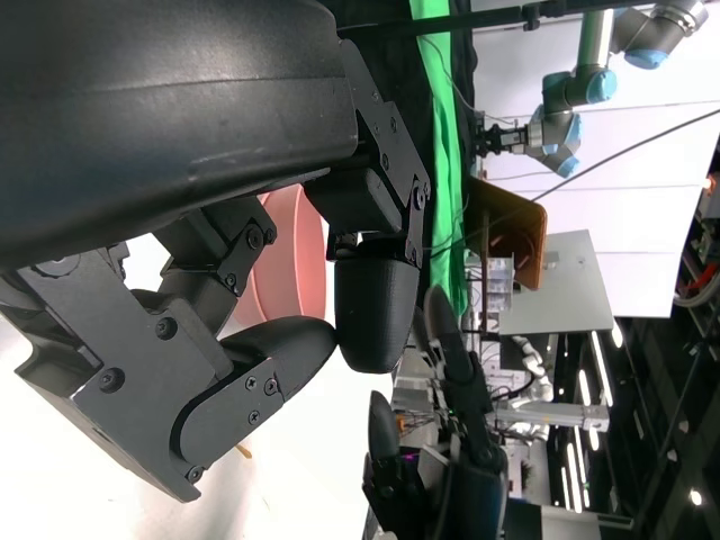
Q1. Let me know the depth of the point at (572, 354). I need it in meters.
A1. 5.28

Q2. So how far is the point at (137, 351) from the point at (572, 354) in meters?
A2. 5.85

Q3. Straight-line distance, the point at (676, 428) to the point at (23, 448) in meters?
A3. 5.72

Q4. Does the point at (23, 448) lie farther from the camera than the point at (183, 348)? Return a boolean.
A4. true

Q5. So how much further back is the point at (676, 428) than the point at (137, 351), then in meters?
A5. 4.48

